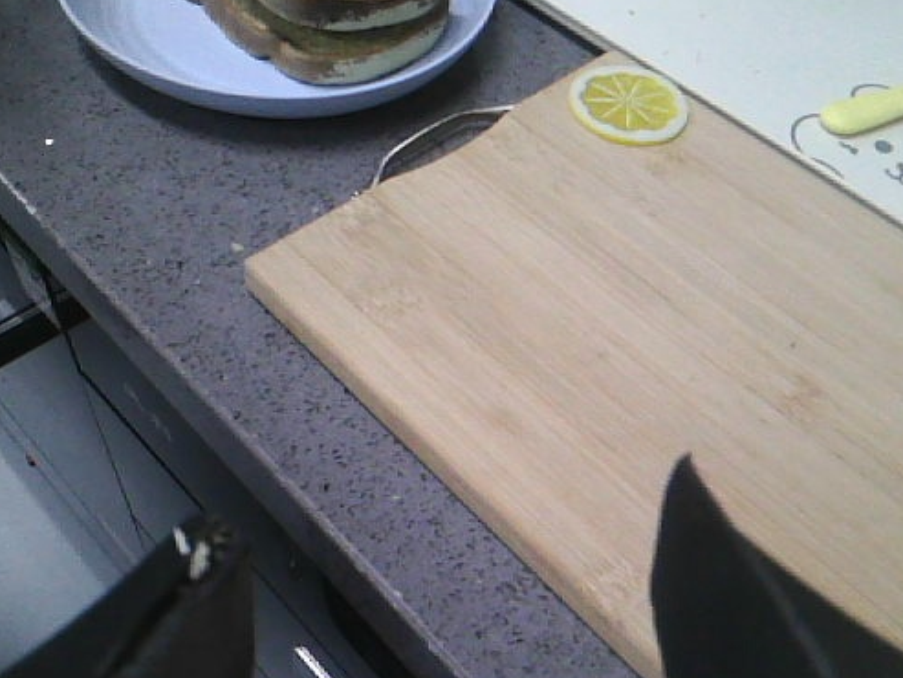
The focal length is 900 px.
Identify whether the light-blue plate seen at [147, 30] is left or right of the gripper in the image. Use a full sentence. To reach the light-blue plate seen at [147, 30], the hand has to go left.
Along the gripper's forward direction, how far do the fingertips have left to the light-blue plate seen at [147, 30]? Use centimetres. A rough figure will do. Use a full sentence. Depth-wise, along the approach, the light-blue plate seen at [147, 30] lies in front of the fingers by 39 centimetres.
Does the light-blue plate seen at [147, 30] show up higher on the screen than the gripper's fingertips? Yes.
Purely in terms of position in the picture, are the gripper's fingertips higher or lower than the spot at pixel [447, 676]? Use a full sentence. In the picture, the gripper's fingertips appear higher than the spot at pixel [447, 676].
